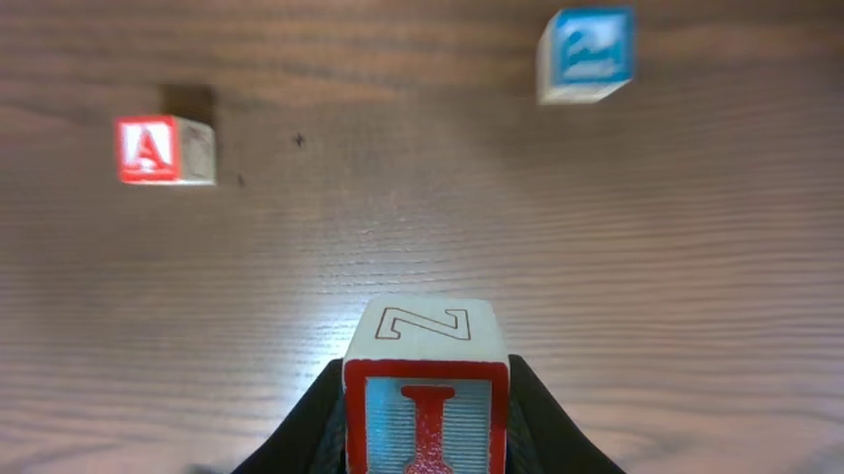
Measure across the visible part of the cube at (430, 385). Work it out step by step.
True span: about 3.0 cm
Edges: (343, 385), (508, 385)
Span in pixels = 508 - 343 = 165 px
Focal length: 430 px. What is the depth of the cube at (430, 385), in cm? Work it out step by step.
Depth = focal length * true span / span in pixels = 430 * 3.0 / 165 = 7.8 cm
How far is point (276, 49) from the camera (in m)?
0.217
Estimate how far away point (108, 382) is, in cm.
24.2
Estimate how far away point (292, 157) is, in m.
0.221
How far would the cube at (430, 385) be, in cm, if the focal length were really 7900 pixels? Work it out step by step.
Depth = focal length * true span / span in pixels = 7900 * 3.0 / 165 = 143.6 cm
